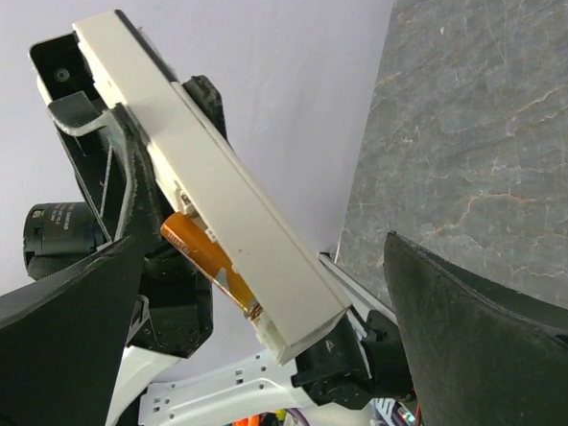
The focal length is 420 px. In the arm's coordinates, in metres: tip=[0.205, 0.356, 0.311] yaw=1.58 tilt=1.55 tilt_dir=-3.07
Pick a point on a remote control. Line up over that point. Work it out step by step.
Remote control: pixel (216, 186)
Spot straight below the gripper: (261, 244)
Offset right in the image ≈ 0.022 m, ignoring height (the point only appears left of the landing spot because of the viewpoint)
Offset up in the image ≈ 0.005 m
Image right, in the arm's axes = (cos(yaw), sin(yaw)) = (cos(1.58), sin(1.58)) = (-0.009, 1.000)
Image up, in the arm's axes = (-sin(yaw), cos(yaw)) = (-1.000, -0.009)
Move = offset right × image right + offset up × image up = 0.022 × (-0.009, 1.000) + 0.005 × (-1.000, -0.009) = (-0.005, 0.022) m
New position = tip + move = (0.205, 0.356) + (-0.005, 0.022) = (0.200, 0.378) m
Distance to move = √((-0.005)² + 0.022²) = 0.023 m
Lined up before the move (within 0.02 m)? 0.023 ≥ 0.02, so no
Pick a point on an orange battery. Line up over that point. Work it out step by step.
Orange battery: pixel (208, 261)
Spot straight below the gripper: (261, 244)
Offset right in the image ≈ 0.004 m
Offset up in the image ≈ -0.012 m
Image right, in the arm's axes = (cos(yaw), sin(yaw)) = (cos(1.58), sin(1.58)) = (-0.009, 1.000)
Image up, in the arm's axes = (-sin(yaw), cos(yaw)) = (-1.000, -0.009)
Move = offset right × image right + offset up × image up = 0.004 × (-0.009, 1.000) + (-0.012) × (-1.000, -0.009) = (0.012, 0.004) m
New position = tip + move = (0.205, 0.356) + (0.012, 0.004) = (0.217, 0.360) m
Distance to move = √(0.012² + 0.004²) = 0.013 m
Lined up before the move (within 0.02 m)? 0.013 < 0.02, so yes
